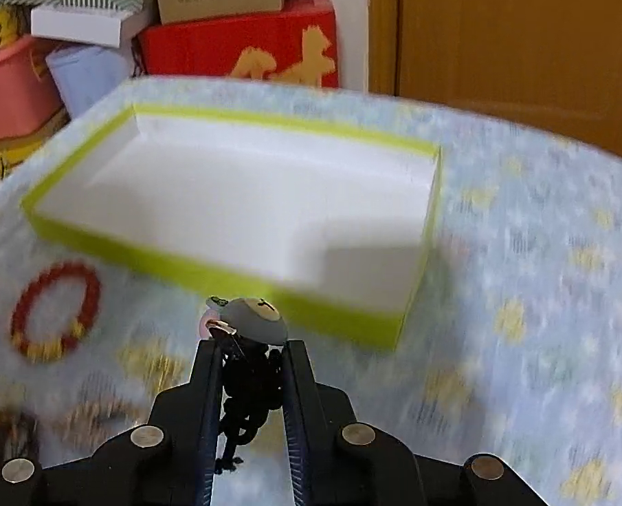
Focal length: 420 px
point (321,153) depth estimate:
326 millimeters
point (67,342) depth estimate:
217 millimeters
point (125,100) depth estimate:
437 millimeters
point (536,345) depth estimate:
216 millimeters
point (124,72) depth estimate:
730 millimeters
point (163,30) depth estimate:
717 millimeters
